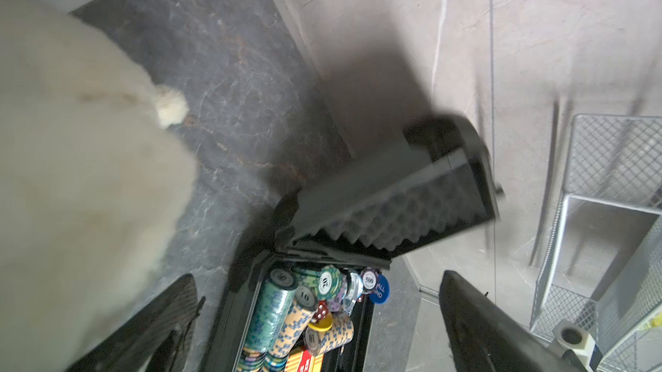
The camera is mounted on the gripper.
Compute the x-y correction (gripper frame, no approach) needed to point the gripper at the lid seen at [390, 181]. 2.6 in right, 1.5 in down
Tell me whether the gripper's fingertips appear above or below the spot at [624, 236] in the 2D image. below
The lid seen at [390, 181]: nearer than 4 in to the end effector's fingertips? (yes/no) no
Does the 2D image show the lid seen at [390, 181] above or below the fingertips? above
